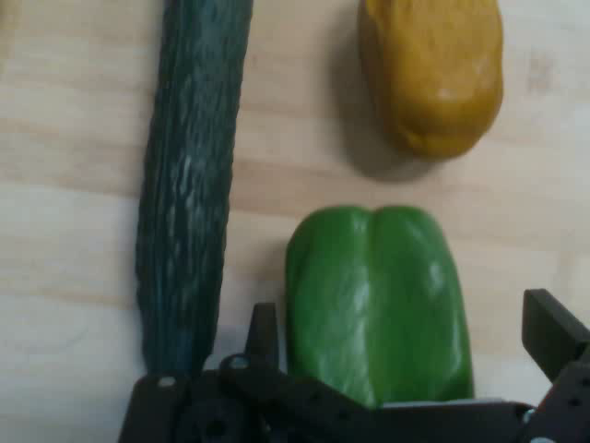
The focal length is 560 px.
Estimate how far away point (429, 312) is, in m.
0.177
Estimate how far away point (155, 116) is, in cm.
22.2
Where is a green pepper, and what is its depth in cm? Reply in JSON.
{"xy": [378, 331], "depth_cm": 17.4}
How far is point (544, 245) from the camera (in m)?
0.248
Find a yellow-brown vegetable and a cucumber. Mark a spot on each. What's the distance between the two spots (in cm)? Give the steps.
Yellow-brown vegetable: at (430, 53), depth ≈ 20.5 cm
Cucumber: at (189, 152), depth ≈ 21.2 cm
Difference across the image ≈ 9.7 cm
Depth difference = 21.2 - 20.5 = 0.7 cm
Straight-line distance = √(difference across the image² + depth difference²) = √(9.7² + 0.7²) = 9.7 cm
